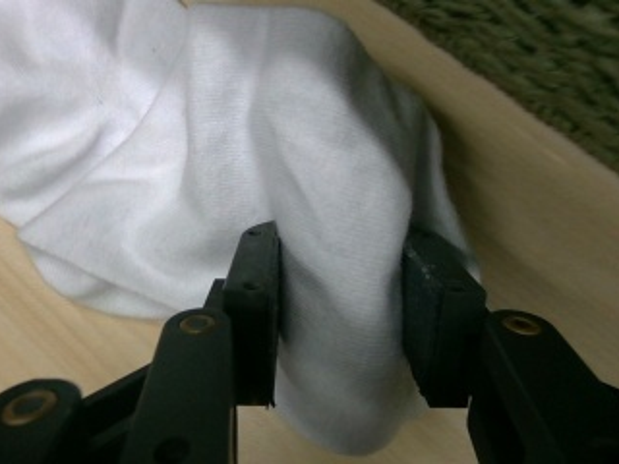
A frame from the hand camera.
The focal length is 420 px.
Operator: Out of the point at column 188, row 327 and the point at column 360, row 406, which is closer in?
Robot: the point at column 188, row 327
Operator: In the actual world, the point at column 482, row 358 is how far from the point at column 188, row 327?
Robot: around 4.8 centimeters
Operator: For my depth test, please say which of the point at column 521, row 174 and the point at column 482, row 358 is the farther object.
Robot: the point at column 521, row 174
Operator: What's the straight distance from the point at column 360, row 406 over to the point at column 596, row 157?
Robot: around 9.4 centimeters
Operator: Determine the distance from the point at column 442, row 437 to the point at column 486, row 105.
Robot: around 9.8 centimeters
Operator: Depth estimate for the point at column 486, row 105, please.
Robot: around 12.2 centimeters
